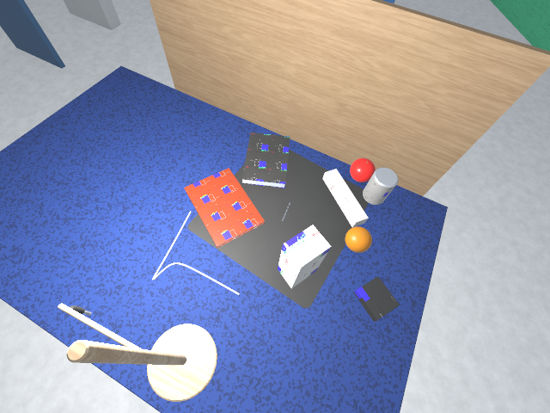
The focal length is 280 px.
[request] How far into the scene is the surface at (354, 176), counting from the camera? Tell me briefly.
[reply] Depth: 91.6 centimeters.
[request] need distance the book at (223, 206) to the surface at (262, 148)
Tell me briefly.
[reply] 25.9 centimeters
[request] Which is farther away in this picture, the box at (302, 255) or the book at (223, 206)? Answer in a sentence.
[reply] It's the book.
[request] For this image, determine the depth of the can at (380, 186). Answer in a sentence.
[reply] I'd say 82.1 centimeters.
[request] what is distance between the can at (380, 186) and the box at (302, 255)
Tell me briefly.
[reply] About 37.0 centimeters apart.
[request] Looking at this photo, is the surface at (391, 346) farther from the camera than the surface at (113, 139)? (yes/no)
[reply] No.
